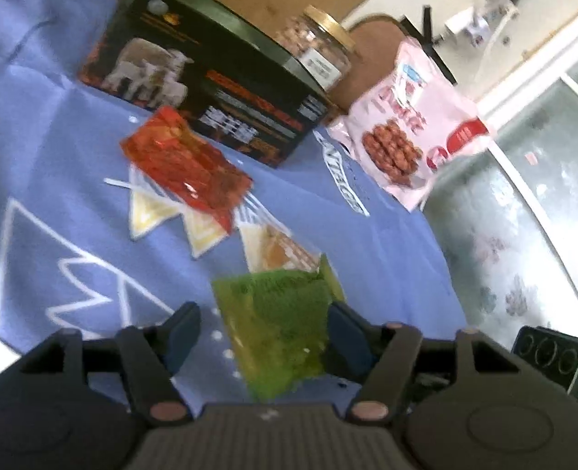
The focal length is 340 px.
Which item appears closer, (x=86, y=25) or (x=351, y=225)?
(x=86, y=25)

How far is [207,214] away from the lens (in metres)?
0.21

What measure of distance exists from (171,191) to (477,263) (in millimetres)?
667

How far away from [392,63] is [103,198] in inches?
20.82

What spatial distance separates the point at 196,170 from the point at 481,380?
7.76 inches

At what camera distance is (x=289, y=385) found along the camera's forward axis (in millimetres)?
170

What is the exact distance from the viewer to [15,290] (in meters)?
0.10

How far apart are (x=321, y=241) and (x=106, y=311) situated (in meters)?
0.21

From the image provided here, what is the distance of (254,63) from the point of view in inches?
8.97

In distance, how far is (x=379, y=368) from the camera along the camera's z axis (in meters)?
0.08

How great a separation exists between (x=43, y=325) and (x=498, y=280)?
740 millimetres

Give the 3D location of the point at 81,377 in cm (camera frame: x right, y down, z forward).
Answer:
(-4.8, 3.4, 6.5)

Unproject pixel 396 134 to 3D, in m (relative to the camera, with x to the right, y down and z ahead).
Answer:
(0.180, -0.166, 0.532)

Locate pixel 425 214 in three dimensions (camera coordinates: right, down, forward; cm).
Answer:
(32.9, -4.9, 77.2)

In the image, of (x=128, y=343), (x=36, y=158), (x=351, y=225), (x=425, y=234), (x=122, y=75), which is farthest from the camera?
(x=425, y=234)

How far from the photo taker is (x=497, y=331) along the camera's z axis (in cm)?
58.6

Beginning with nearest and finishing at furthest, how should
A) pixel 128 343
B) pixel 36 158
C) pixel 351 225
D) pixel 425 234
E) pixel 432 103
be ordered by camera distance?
1. pixel 128 343
2. pixel 36 158
3. pixel 351 225
4. pixel 432 103
5. pixel 425 234

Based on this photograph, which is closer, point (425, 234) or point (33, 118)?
point (33, 118)

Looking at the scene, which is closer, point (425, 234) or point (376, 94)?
point (376, 94)

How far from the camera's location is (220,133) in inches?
10.61

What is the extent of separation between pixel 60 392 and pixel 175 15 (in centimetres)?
21.7

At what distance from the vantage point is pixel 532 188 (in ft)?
1.94

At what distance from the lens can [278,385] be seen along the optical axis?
165 mm
